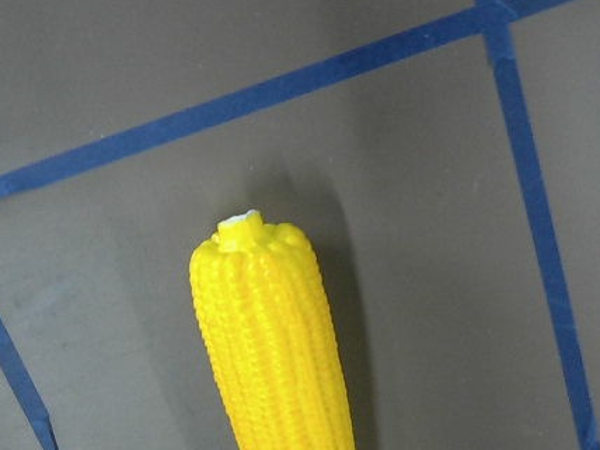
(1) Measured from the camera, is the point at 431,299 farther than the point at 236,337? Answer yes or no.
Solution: yes
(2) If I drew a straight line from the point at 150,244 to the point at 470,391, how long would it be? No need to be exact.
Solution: Roughly 159 mm.
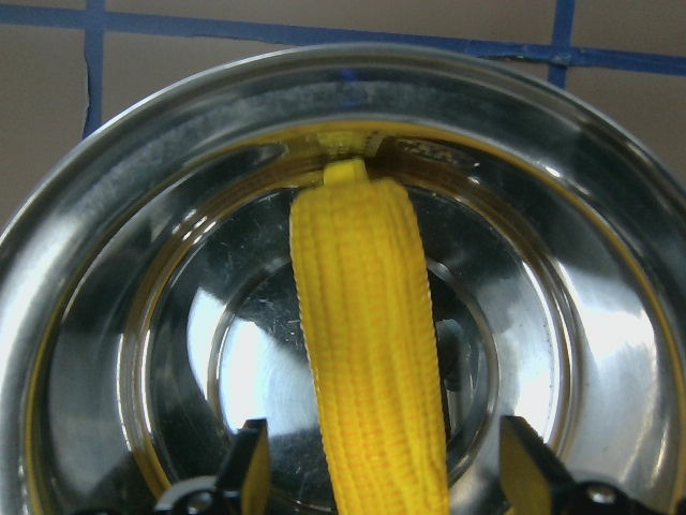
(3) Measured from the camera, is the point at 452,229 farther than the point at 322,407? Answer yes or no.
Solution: yes
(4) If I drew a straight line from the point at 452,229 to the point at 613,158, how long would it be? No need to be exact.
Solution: Roughly 88 mm.
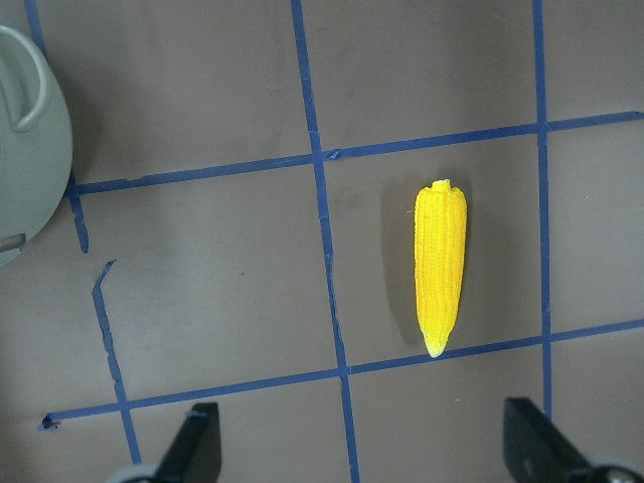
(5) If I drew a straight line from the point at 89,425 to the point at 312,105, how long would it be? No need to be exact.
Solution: Roughly 419 mm.
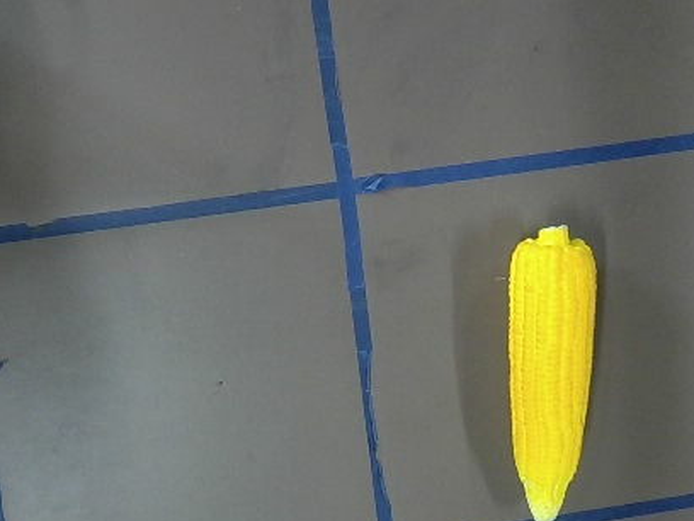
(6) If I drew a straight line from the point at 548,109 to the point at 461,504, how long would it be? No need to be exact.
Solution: Roughly 258 mm.
